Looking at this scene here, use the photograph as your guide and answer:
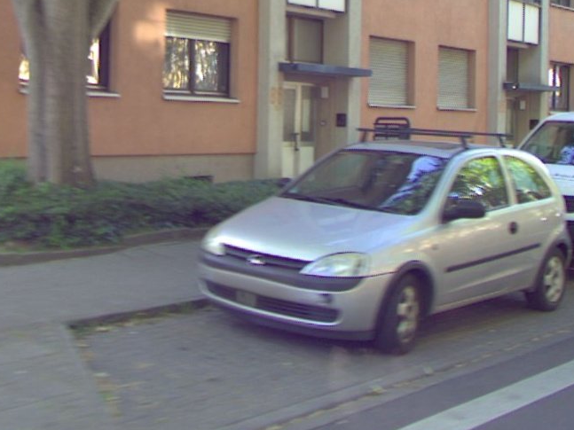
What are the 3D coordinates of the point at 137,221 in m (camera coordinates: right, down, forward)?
(-1.62, 0.08, 9.53)

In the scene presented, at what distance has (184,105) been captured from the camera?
14255 mm

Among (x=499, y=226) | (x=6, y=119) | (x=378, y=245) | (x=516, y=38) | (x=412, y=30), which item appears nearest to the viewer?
(x=378, y=245)

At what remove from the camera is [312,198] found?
7.13 metres

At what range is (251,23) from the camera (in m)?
15.4

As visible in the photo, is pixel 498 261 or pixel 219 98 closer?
pixel 498 261

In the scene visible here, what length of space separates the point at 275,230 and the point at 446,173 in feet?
4.76

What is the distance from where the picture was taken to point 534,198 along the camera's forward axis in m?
7.98

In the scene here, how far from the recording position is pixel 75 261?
8.39 metres

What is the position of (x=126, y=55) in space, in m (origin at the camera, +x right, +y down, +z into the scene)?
(-2.43, -2.33, 13.16)

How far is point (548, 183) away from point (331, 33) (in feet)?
32.6

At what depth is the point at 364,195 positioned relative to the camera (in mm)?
7231

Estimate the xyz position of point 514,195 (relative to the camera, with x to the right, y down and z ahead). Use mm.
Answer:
(1789, -171, 7703)

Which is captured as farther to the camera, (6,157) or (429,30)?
(429,30)

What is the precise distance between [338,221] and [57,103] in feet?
13.2

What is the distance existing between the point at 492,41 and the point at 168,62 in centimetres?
1058

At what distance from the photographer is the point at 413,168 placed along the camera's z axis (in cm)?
928

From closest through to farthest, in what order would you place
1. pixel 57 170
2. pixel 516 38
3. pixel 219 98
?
pixel 57 170 → pixel 219 98 → pixel 516 38

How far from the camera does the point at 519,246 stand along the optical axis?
302 inches

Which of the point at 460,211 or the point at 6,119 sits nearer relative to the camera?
the point at 460,211

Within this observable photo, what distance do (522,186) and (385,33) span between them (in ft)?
35.5

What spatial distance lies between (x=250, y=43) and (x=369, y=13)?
379 cm

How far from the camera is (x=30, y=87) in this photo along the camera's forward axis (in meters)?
9.16
